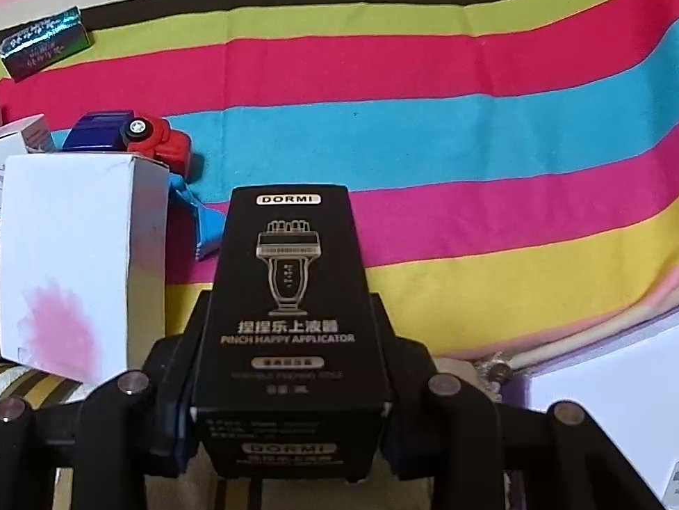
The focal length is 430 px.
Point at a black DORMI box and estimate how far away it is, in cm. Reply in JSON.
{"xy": [290, 396], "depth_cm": 7.2}
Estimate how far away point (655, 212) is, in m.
0.186
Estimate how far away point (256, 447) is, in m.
0.076
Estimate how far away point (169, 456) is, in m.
0.064
